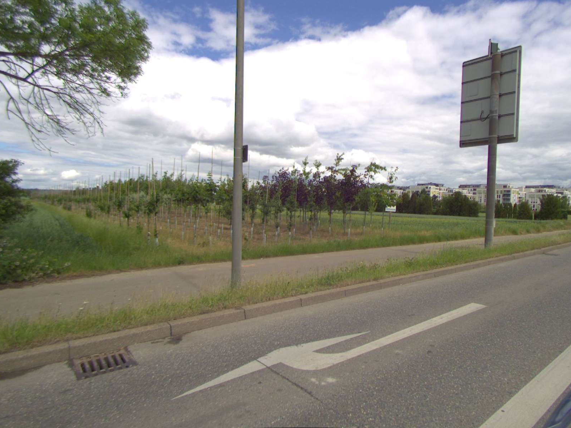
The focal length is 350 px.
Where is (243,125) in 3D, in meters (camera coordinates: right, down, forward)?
(-0.76, -1.56, 6.52)

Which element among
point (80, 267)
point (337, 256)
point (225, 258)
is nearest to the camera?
point (80, 267)

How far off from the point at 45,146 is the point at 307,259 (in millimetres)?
8599

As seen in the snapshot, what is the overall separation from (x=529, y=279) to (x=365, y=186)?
16.1 m

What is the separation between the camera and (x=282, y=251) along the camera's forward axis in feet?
48.0

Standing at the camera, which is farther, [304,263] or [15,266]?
[304,263]

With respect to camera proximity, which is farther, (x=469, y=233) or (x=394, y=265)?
(x=469, y=233)

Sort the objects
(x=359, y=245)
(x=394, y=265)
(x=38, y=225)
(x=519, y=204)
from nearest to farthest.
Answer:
(x=394, y=265) < (x=359, y=245) < (x=38, y=225) < (x=519, y=204)

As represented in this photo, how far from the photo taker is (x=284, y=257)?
1402cm

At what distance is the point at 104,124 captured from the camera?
9859 mm

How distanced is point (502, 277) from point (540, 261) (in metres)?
3.48

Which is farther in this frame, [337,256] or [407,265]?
[337,256]

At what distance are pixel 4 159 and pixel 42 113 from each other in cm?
302

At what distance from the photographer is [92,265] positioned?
10.3m

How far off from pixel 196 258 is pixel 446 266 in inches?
316

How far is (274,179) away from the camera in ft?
103

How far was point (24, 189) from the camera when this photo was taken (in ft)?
32.0

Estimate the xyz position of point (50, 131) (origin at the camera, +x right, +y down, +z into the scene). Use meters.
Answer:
(-6.91, -2.34, 10.73)

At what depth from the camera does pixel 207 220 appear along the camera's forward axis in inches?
1634

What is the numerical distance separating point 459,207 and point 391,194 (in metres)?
54.1

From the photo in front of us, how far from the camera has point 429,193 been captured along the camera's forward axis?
3055 inches

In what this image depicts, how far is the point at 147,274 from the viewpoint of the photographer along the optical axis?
990cm

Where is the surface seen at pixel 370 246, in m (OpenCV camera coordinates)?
(4.44, 1.63, 18.32)
